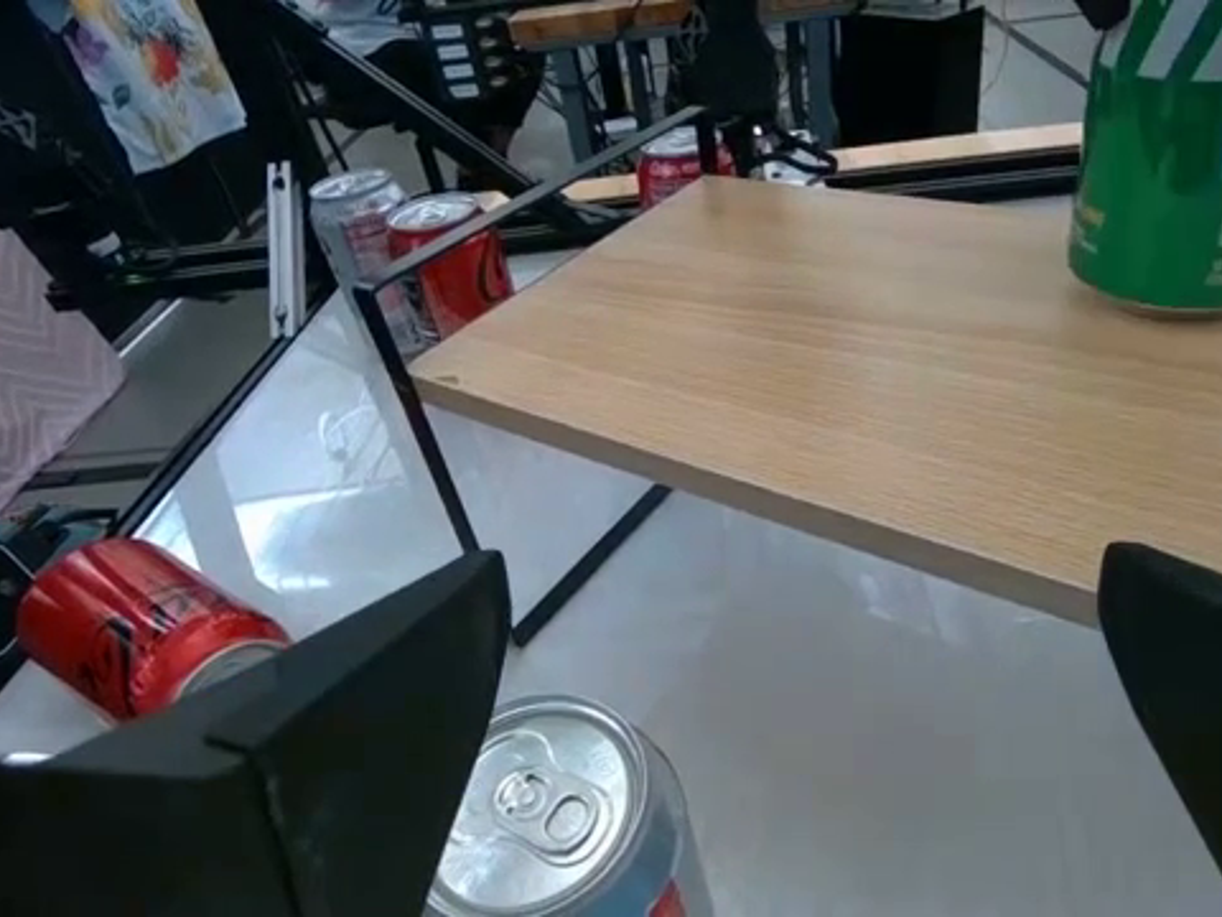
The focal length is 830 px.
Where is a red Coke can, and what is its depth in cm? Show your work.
Location: (133, 627)
Endpoints: (101, 706), (189, 569)
Size in the image = √((189 − 101)² + (706 − 569)²) = 163 px
Real size ≈ 6.2 cm
Depth = focal length × real size ÷ size in the image = 830 × 6.2 ÷ 163 = 31.6 cm
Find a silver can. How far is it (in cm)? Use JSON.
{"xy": [568, 841], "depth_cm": 17.1}
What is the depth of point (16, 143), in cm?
69.2
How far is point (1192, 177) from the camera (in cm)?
22.2
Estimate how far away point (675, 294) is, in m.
0.31
